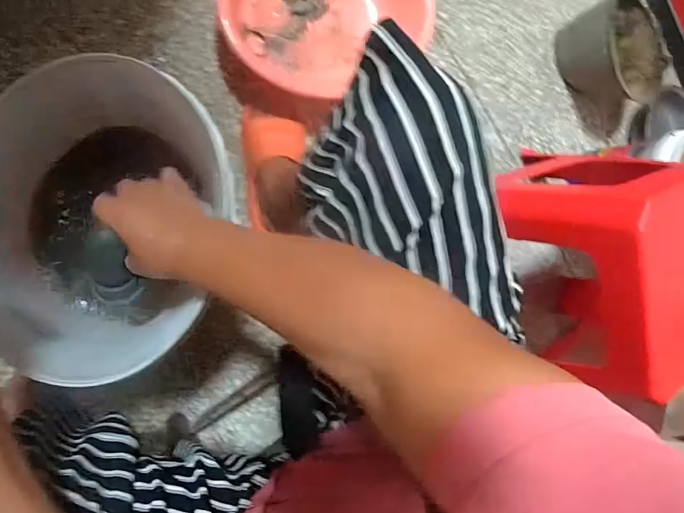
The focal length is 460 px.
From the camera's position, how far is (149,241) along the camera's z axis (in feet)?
1.17

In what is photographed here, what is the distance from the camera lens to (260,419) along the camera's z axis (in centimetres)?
76.2

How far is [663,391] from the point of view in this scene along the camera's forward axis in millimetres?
462

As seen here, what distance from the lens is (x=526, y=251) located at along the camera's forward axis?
3.168 ft

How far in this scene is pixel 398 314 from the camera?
22.4 centimetres

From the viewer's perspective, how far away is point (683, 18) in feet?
3.21

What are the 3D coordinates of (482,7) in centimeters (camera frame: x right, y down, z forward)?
(27.1, -56.0, 86.3)

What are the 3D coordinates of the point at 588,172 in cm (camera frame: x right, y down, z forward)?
(40.4, -15.2, 67.6)

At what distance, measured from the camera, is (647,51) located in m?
0.86

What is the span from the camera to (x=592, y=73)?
3.171 ft

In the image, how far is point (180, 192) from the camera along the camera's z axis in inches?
15.14
